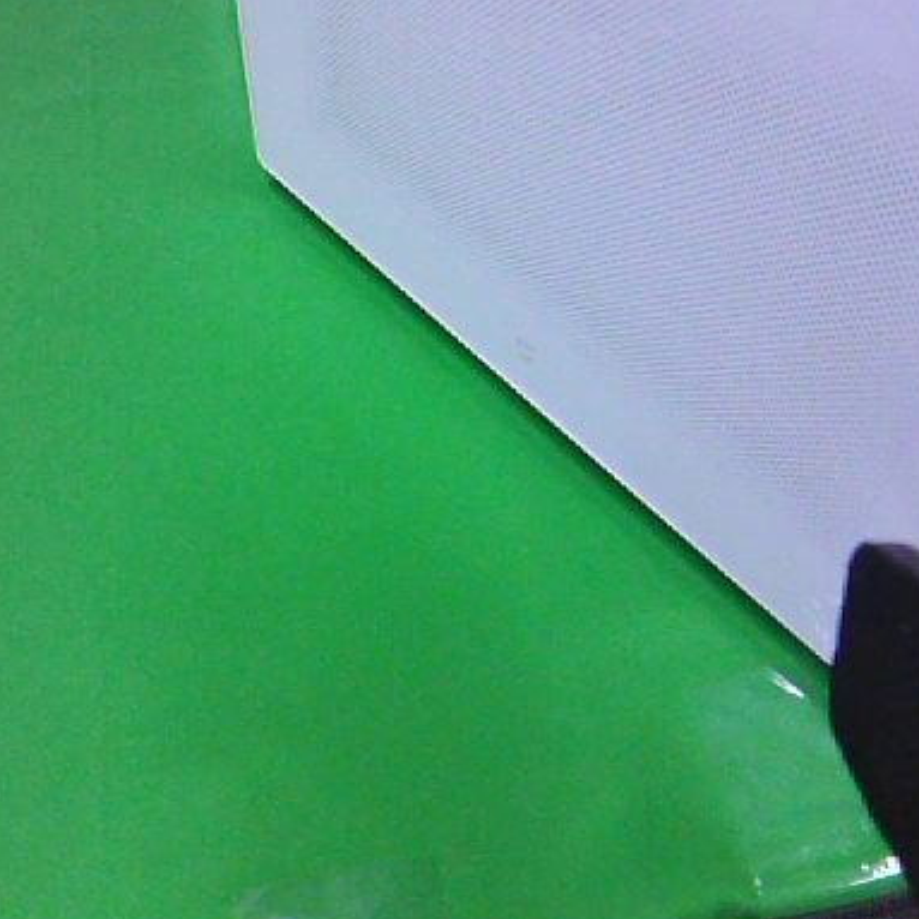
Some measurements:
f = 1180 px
Operator: How far is the green cloth at x=296, y=653 from my fingertips in mm? No need to be exact.
Robot: 284 millimeters
